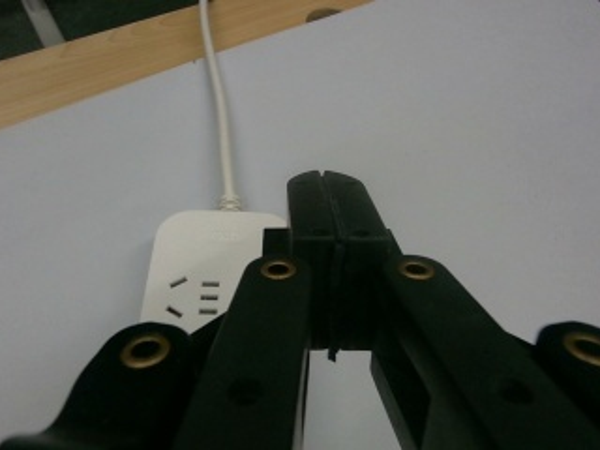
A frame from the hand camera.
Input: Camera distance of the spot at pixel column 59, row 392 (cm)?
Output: 18.1 centimetres
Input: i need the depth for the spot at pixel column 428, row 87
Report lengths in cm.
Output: 32.2 centimetres
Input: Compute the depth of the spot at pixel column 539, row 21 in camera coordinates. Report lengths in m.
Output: 0.389 metres
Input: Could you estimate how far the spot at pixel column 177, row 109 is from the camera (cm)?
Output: 28.6 centimetres
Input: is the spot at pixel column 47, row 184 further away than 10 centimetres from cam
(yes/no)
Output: Yes
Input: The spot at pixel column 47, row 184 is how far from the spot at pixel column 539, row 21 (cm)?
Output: 44.2 centimetres
